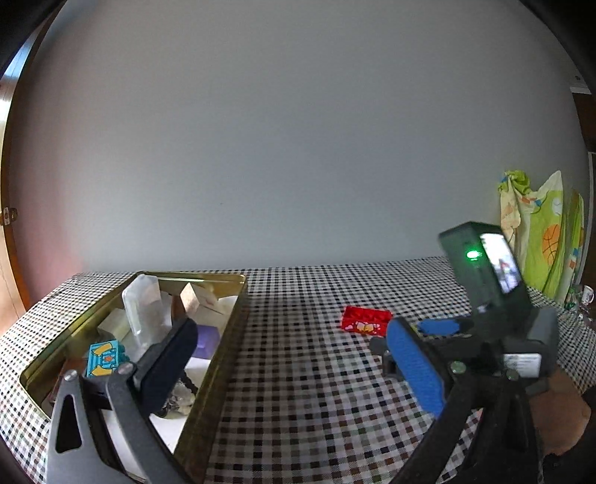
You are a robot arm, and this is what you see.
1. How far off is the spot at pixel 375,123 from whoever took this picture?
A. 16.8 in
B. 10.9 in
A.
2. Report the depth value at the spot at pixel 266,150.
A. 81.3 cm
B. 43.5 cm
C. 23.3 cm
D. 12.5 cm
B.
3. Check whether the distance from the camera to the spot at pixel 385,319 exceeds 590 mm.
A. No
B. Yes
A.
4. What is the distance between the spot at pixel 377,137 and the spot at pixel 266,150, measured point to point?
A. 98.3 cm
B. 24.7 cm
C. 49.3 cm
B.
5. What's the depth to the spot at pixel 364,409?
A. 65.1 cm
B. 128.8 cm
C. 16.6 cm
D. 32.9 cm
C.
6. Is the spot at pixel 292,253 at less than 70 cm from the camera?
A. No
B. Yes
B.
